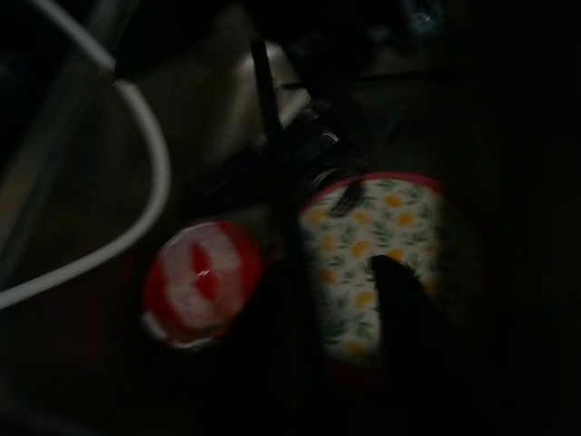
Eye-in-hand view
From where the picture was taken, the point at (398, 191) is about 0.316 m away.
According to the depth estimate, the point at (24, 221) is 0.265 m from the camera.
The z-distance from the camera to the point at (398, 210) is 0.313 m.
